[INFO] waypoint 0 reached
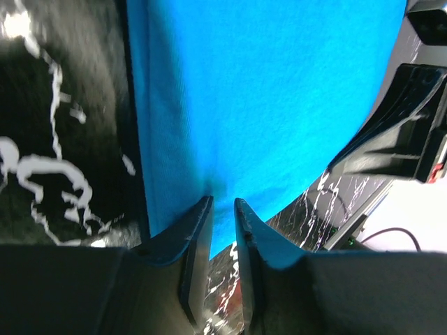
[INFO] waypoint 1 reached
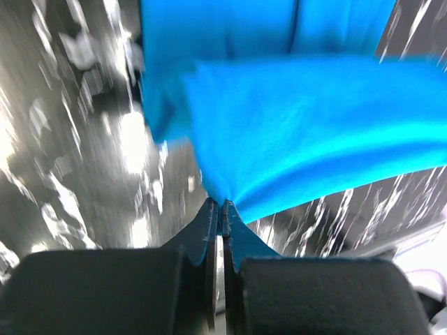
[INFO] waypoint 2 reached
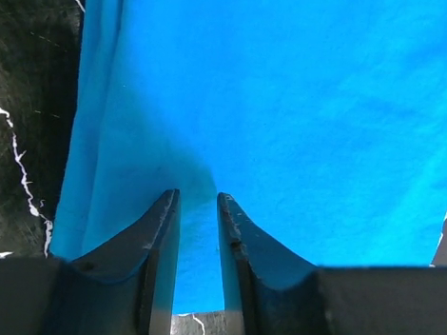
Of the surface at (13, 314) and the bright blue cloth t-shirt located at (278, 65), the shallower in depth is the surface at (13, 314).
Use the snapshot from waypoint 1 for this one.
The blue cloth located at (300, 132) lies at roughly 195 millimeters from the camera.
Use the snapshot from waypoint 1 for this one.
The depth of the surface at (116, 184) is 213 millimeters.
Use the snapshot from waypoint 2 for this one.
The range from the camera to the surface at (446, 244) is 322 millimeters.
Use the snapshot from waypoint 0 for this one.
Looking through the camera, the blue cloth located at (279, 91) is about 155 millimeters away.
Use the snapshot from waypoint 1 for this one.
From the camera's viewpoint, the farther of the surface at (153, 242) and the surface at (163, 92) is the surface at (153, 242).
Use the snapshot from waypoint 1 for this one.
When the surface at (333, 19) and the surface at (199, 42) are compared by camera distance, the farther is the surface at (333, 19).
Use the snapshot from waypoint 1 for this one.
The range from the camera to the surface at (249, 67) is 182 millimeters.
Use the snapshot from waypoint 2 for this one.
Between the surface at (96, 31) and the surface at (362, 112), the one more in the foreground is the surface at (96, 31).
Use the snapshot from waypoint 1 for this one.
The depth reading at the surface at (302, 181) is 192 millimeters.
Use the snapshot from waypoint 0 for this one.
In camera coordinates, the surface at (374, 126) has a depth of 255 millimeters.
